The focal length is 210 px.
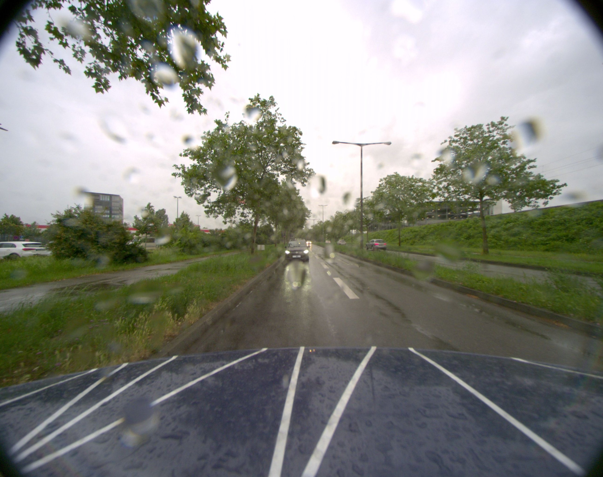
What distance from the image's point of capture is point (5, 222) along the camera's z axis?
31.1 meters

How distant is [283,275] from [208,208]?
32.7 feet

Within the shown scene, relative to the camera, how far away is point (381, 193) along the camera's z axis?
30.1m

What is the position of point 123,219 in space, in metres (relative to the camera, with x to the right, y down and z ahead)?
(-11.41, -1.34, 13.46)

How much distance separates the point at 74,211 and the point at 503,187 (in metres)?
27.3

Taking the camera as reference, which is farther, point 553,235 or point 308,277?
point 553,235

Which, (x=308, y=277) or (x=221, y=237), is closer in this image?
(x=308, y=277)

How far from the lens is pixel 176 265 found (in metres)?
14.8

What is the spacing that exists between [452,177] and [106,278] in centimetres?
2505

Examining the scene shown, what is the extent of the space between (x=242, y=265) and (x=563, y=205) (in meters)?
43.0

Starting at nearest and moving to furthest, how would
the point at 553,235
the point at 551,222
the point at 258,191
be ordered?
the point at 258,191 → the point at 553,235 → the point at 551,222

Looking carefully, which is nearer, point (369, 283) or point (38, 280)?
point (369, 283)

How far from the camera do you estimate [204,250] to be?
77.6ft

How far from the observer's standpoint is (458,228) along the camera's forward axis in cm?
3980

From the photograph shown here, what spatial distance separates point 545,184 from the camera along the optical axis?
1391cm

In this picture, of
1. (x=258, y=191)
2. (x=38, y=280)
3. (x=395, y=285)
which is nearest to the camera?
(x=395, y=285)

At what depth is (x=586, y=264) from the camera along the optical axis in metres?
11.7

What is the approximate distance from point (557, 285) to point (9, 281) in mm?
17109

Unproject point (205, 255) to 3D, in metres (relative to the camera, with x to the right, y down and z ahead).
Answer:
(-9.69, 1.48, 21.14)

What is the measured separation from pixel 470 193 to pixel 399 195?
13.1 metres

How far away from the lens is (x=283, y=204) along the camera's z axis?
32.2 metres

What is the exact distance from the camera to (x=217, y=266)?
9.65m

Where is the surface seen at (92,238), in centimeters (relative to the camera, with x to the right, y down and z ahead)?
(-1149, -14, 1158)
